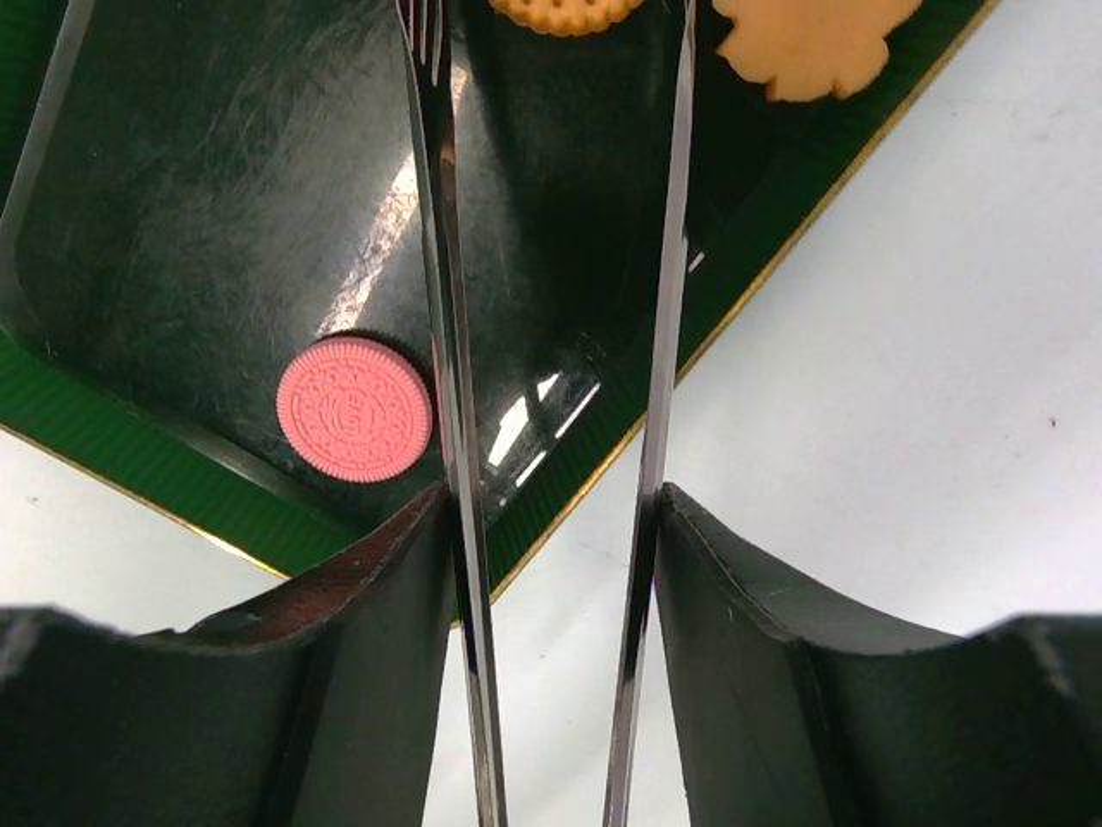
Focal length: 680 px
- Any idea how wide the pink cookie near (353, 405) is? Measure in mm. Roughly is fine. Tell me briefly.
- Roughly 44 mm.
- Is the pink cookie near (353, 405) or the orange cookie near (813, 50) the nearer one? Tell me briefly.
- Going with the orange cookie.
